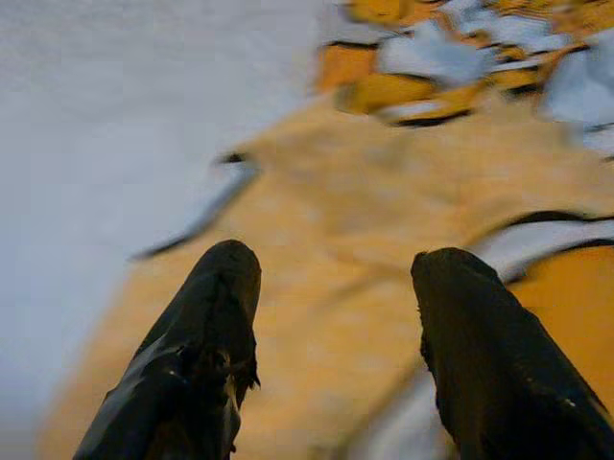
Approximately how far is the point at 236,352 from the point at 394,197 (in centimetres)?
19.8

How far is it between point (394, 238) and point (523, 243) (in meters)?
0.073

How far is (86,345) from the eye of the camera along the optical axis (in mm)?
233

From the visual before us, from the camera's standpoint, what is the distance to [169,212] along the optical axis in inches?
11.54

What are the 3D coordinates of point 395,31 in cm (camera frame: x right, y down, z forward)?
(10.8, -23.7, 46.7)

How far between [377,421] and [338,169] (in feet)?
0.490

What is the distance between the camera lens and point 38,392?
22.7 centimetres

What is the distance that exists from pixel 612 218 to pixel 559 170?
5.3 cm

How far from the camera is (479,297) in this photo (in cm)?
7.4

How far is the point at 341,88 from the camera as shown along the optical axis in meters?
0.290

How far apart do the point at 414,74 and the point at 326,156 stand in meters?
0.131

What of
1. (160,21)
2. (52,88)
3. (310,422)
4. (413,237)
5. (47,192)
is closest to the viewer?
(310,422)

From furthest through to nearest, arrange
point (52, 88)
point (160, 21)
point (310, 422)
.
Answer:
1. point (160, 21)
2. point (52, 88)
3. point (310, 422)

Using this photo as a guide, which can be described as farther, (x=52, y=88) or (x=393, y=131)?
(x=52, y=88)

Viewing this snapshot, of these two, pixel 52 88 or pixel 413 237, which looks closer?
pixel 413 237

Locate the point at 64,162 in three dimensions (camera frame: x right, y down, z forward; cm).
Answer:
(-22.1, -6.0, 35.4)

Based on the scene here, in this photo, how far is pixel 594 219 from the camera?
209 mm

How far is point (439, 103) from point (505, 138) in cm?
5.4

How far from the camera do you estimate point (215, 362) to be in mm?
66

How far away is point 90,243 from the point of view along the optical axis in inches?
11.08

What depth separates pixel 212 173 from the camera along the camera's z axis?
32.0 centimetres

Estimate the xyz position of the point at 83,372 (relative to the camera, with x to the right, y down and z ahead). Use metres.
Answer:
(-0.129, 0.084, 0.224)
